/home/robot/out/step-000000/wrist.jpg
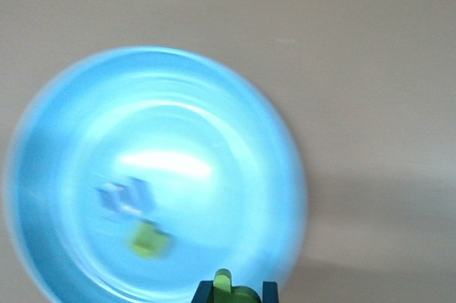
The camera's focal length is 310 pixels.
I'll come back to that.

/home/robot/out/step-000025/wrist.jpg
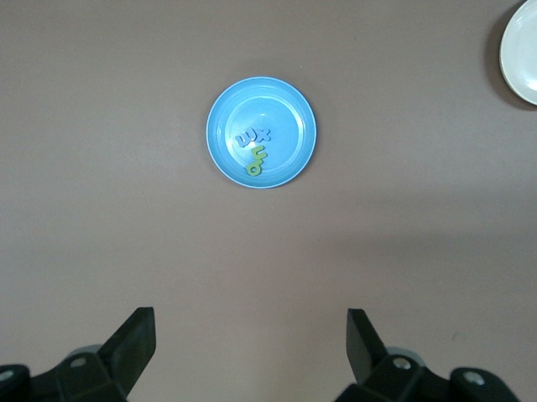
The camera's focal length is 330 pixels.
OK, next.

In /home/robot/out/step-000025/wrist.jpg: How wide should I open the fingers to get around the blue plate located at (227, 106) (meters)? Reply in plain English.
0.200 m
